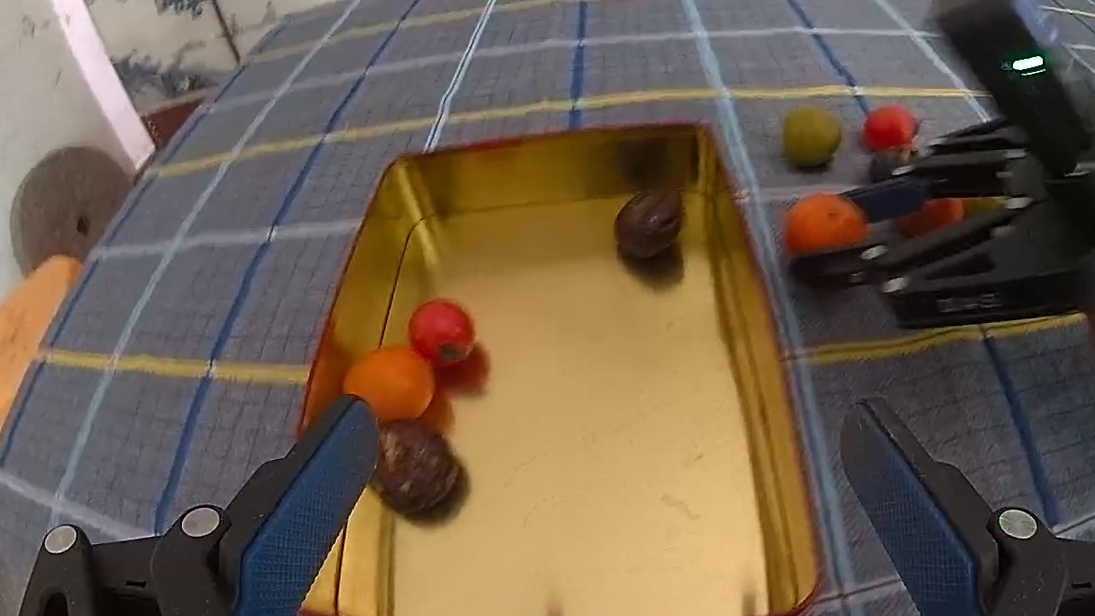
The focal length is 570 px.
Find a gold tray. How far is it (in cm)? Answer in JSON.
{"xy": [628, 451], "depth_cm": 22.0}
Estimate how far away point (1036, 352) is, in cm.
22.0
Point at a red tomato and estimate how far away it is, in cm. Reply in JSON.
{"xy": [441, 333], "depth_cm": 23.9}
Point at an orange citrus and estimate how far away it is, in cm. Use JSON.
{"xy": [395, 379], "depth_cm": 21.8}
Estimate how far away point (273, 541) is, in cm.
6.5
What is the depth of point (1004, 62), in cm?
13.3
